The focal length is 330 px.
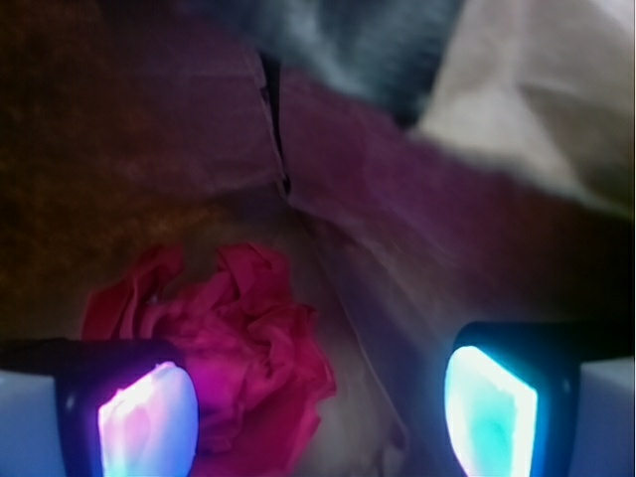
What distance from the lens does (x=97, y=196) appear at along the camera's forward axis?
99mm

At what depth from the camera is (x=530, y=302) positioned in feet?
0.24

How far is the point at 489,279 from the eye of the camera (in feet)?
0.26

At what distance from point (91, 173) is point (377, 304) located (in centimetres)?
9.6

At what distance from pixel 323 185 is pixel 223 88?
37 millimetres

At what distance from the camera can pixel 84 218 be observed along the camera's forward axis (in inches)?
4.10

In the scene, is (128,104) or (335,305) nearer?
(128,104)

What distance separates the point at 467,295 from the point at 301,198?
5.7 cm

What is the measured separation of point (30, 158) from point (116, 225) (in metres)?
0.03

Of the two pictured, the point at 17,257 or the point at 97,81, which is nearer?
the point at 97,81

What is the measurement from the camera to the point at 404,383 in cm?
9.9

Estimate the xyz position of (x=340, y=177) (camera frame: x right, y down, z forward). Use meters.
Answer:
(0.010, -0.018, 0.088)

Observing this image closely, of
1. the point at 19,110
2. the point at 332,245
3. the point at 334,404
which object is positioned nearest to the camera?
the point at 19,110

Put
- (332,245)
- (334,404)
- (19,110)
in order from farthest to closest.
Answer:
(332,245) → (334,404) → (19,110)

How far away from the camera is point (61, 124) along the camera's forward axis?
0.08 meters

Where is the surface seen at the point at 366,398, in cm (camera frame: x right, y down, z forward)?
(1.9, 4.7, 9.7)

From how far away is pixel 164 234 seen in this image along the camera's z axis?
0.399 ft

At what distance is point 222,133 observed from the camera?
0.09 metres

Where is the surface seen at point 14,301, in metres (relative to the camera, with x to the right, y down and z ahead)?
(-0.102, 0.021, 0.108)

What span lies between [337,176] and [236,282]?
0.04 metres

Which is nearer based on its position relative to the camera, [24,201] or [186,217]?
[24,201]

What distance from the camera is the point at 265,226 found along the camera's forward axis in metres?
0.12

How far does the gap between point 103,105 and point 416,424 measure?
12.2cm
